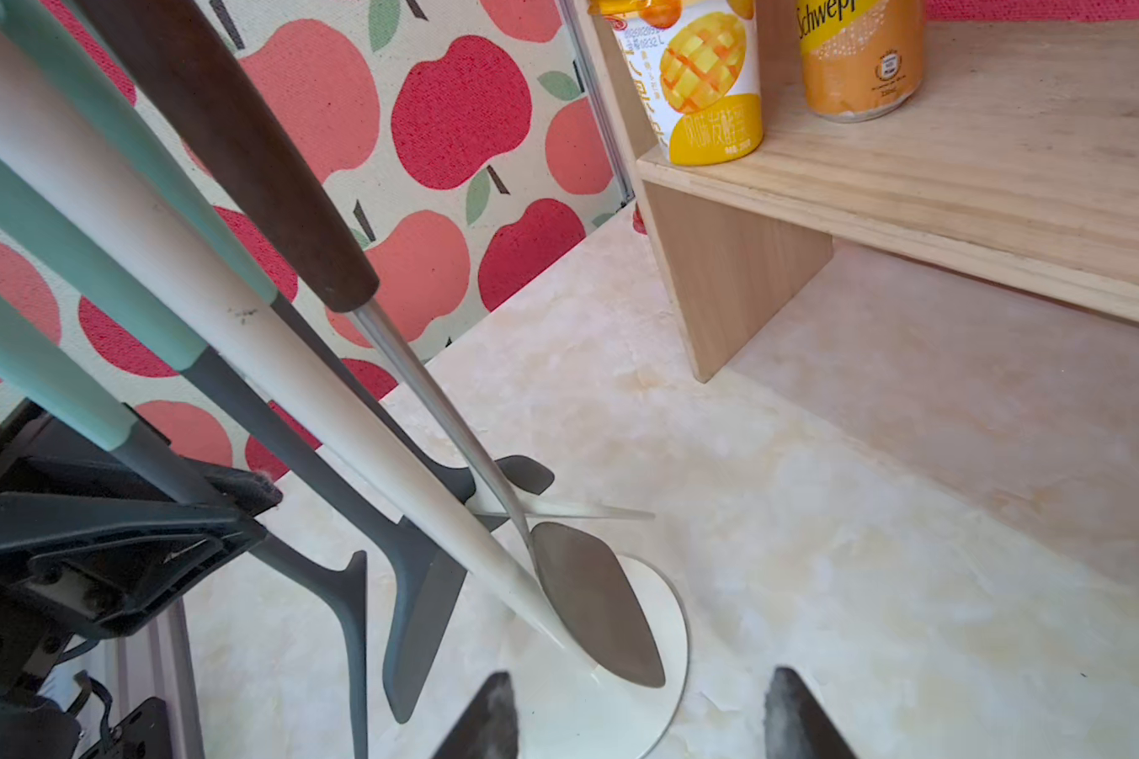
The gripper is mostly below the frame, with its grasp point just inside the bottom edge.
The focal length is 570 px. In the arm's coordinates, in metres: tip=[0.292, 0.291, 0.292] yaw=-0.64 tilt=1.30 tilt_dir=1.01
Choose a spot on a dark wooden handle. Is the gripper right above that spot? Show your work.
Dark wooden handle: at (198, 95)
Going straight down, the gripper lands: below the picture
Gap right in the picture ≈ -0.085 m
Gap up in the picture ≈ 0.106 m
Picture right, in the arm's axes = (cos(yaw), sin(yaw)) = (cos(-0.64), sin(-0.64)) = (0.802, -0.597)
Picture up, in the arm's axes = (-sin(yaw), cos(yaw)) = (0.597, 0.802)
Move = gap right × picture right + gap up × picture up = -0.085 × (0.802, -0.597) + 0.106 × (0.597, 0.802) = (-0.005, 0.136) m
Target = tip + move = (0.292, 0.291) + (-0.005, 0.136) = (0.287, 0.427) m
Length of the move = √((-0.005)² + 0.136²) = 0.136 m
Lined up (within 0.02 m)? 0.136 ≥ 0.02, so no
